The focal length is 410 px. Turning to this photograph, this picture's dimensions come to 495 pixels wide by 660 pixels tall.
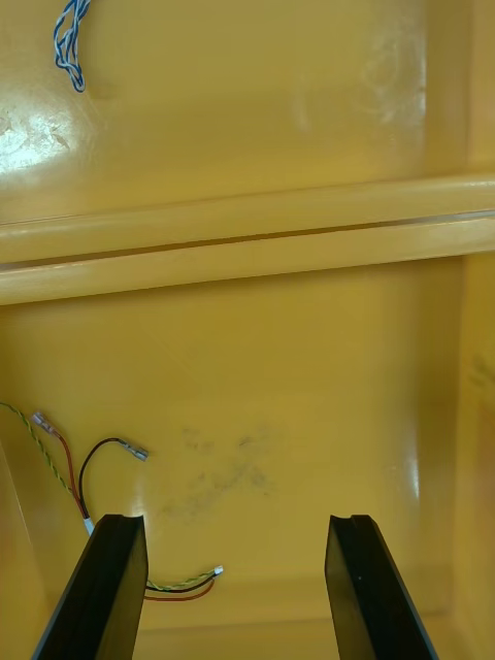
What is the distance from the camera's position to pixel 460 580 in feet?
0.924

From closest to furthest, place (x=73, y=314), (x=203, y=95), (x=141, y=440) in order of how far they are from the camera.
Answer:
(x=203, y=95) → (x=73, y=314) → (x=141, y=440)

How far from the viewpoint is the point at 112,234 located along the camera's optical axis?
6.74 inches

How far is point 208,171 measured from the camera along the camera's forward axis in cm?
22.4

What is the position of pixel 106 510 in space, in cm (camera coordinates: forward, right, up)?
(28.2, -9.2, -12.7)

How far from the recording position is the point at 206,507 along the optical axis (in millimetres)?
280

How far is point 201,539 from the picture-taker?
0.287m

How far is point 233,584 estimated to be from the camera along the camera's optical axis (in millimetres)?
297

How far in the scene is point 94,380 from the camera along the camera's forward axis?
0.257m

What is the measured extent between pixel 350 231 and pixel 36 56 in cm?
18.7

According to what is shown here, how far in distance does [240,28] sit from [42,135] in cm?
11.9

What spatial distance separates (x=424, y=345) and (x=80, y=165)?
8.92 inches

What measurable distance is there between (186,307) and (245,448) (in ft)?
0.331

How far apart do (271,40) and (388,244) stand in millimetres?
127

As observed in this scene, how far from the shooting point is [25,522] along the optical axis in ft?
0.937

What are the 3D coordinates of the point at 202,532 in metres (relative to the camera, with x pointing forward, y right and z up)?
(0.286, -0.025, -0.143)

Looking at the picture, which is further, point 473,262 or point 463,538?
point 463,538

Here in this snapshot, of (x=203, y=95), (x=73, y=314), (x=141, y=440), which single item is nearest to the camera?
(x=203, y=95)

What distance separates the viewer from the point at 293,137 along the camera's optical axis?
0.719ft

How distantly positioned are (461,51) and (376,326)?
151 millimetres

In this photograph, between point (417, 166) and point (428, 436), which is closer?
point (417, 166)

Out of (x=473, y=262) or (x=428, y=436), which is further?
(x=428, y=436)

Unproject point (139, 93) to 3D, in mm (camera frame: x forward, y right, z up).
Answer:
(214, -52, 125)
